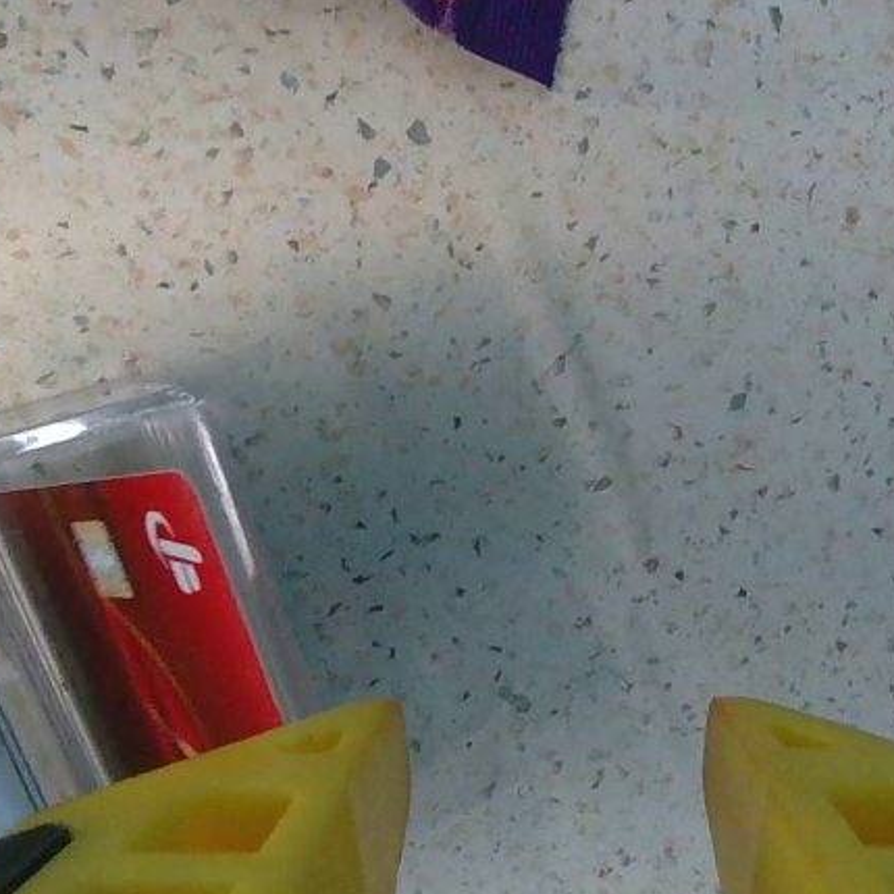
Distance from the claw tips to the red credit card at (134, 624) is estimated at 57 mm.
